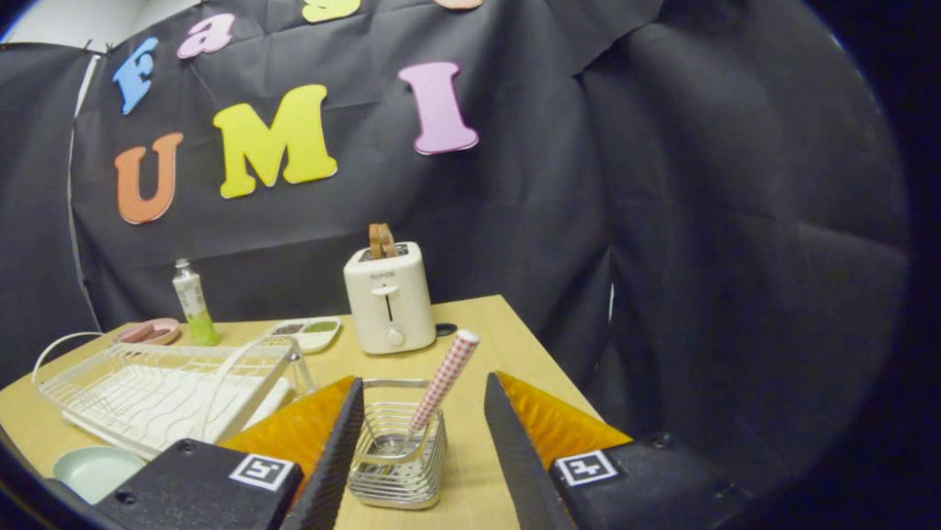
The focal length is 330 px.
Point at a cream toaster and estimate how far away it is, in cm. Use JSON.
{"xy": [386, 279], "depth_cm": 47.3}
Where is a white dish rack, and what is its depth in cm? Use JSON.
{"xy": [231, 387], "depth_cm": 36.8}
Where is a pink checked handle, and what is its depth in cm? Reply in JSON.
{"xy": [463, 346], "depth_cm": 16.5}
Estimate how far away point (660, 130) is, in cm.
49.3
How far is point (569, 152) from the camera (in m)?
0.788
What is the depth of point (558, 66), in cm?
74.2
